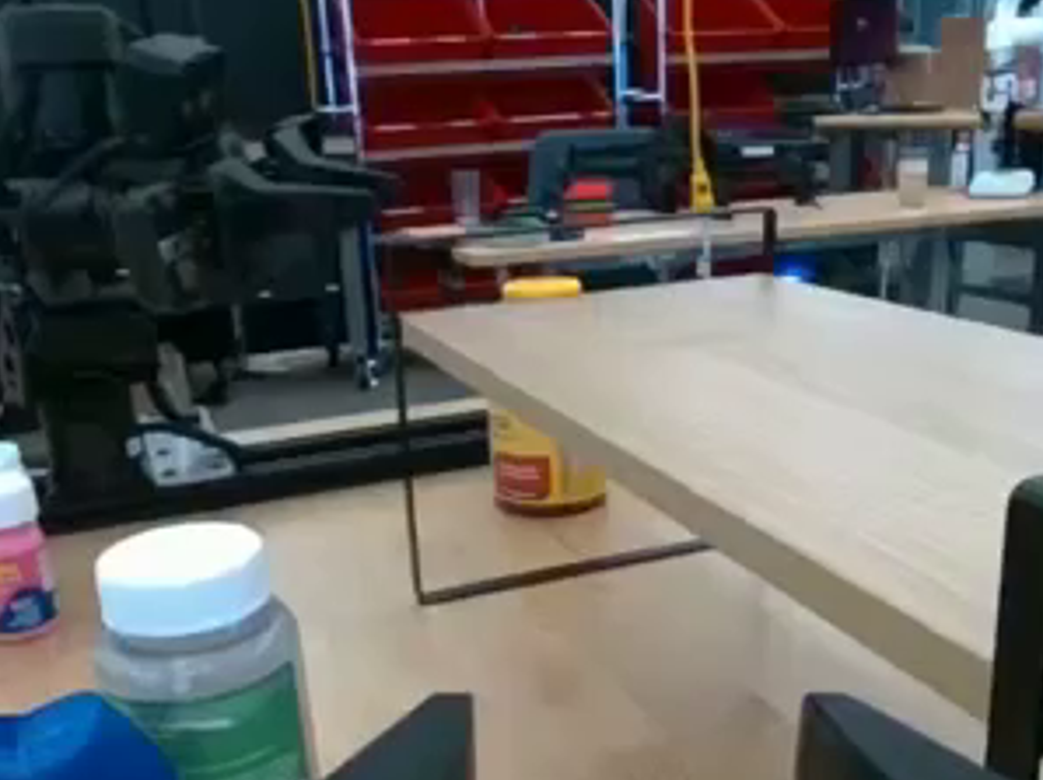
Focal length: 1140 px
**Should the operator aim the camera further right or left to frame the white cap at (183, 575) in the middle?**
left

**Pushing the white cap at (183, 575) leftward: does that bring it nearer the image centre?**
no

